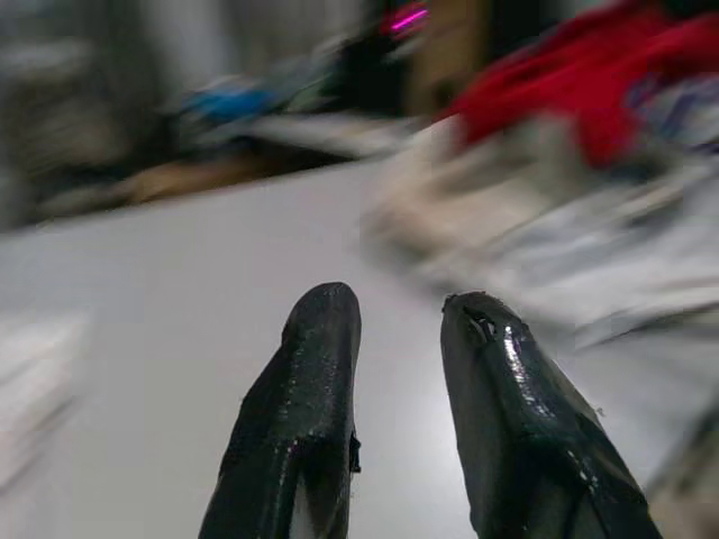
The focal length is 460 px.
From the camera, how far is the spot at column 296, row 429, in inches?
Its depth is about 2.3 in.
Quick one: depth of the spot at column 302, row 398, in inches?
I'd estimate 2.5 in.
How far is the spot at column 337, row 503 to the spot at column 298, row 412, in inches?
That's roughly 0.6 in.
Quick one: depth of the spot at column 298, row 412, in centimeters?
About 6.1 cm.
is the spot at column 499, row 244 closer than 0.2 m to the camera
No
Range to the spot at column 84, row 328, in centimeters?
It's roughly 31.3 cm from the lens.
